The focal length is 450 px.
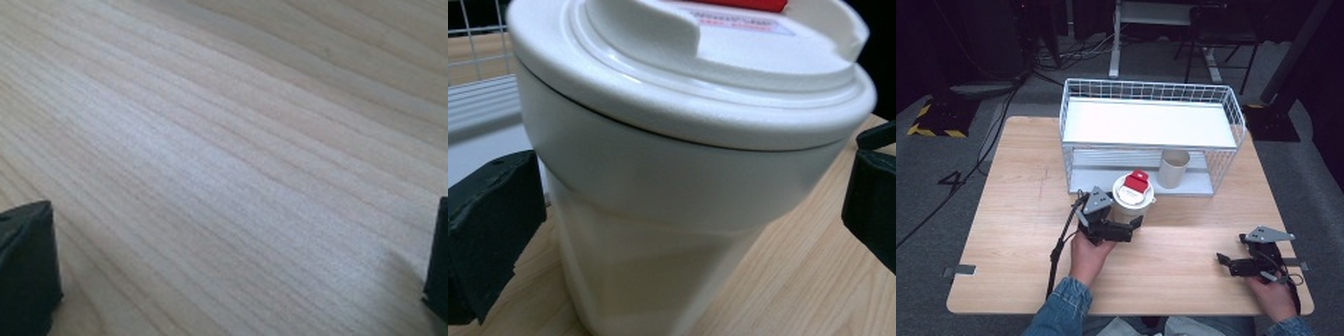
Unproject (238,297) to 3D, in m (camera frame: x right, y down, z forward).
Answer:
(0.003, 0.029, 0.098)

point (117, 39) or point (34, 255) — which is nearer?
point (34, 255)

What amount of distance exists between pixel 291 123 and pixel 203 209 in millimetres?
35

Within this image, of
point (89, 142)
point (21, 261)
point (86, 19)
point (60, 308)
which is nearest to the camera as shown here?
point (21, 261)

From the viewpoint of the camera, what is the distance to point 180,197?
0.110 m

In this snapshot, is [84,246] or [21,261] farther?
[84,246]

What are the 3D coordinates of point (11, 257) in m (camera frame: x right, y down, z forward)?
(-0.032, 0.014, 0.065)

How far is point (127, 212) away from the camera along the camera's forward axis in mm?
107

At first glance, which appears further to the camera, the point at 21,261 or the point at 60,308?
the point at 60,308

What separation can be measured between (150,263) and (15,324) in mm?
38

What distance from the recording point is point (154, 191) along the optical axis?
11.0cm

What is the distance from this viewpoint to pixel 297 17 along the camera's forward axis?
0.145 m

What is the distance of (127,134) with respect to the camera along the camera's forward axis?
11.9cm

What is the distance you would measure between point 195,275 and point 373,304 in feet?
0.131

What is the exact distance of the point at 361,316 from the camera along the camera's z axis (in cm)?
9.7

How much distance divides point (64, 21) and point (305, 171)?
89mm

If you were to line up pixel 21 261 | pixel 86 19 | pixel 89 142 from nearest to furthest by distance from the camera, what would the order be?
pixel 21 261 < pixel 89 142 < pixel 86 19

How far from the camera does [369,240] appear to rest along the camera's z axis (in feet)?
0.349

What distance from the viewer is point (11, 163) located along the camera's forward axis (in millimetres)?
113

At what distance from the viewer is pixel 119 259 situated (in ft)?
0.332

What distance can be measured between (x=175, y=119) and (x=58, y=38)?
4.8 cm

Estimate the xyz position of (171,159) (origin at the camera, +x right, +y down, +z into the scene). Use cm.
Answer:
(-1.4, -0.2, 11.6)

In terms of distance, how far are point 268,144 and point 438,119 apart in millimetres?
48
